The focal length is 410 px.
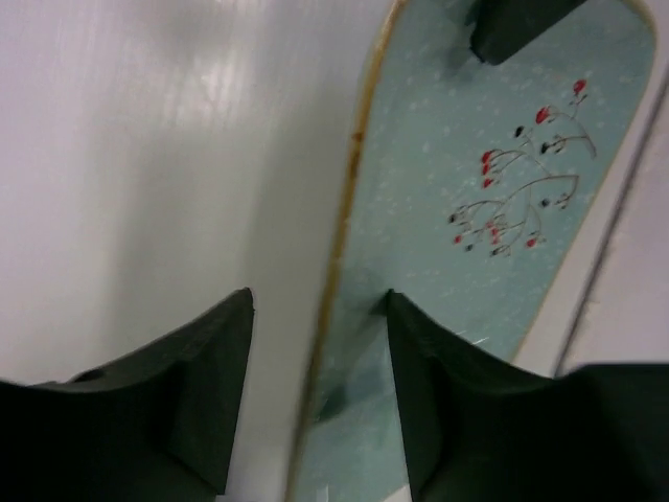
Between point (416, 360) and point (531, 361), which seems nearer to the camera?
point (416, 360)

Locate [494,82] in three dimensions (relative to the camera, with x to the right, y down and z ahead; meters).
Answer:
(0.047, -0.051, 0.123)

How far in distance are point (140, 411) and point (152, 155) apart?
0.536 feet

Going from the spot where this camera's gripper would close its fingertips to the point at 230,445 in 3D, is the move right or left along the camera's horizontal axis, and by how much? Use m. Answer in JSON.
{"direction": "left", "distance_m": 0.025}

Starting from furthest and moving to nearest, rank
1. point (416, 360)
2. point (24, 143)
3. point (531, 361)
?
point (531, 361) > point (24, 143) > point (416, 360)

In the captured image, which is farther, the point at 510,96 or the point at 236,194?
the point at 236,194

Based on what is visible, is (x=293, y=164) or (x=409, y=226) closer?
(x=409, y=226)

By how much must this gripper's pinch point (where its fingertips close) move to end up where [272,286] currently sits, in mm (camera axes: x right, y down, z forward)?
(-31, 1, 85)

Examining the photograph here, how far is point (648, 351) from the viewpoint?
34.2 cm

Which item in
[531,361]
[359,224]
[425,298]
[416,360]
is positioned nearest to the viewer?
[416,360]

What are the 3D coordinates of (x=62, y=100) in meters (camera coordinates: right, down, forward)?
(-0.125, -0.068, 0.183)

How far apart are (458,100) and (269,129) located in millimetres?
119

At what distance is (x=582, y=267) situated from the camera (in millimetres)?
302

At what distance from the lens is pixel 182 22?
0.622 feet

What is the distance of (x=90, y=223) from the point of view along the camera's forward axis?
19.8 centimetres

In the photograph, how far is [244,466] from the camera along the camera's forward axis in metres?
0.256

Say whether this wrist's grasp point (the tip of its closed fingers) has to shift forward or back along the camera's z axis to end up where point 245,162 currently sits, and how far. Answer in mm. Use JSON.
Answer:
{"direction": "forward", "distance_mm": 64}

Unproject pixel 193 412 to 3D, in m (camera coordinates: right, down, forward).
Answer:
(-0.032, 0.035, 0.089)

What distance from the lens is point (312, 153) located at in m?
0.223

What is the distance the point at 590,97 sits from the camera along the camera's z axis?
0.500 feet

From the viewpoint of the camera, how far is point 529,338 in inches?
11.96

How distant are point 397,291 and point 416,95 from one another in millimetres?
69

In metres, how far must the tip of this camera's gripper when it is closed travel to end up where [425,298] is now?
0.042

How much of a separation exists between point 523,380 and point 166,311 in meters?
0.194

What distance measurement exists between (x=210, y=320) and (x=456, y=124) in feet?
0.306

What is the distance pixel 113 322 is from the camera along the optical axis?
21.2 cm
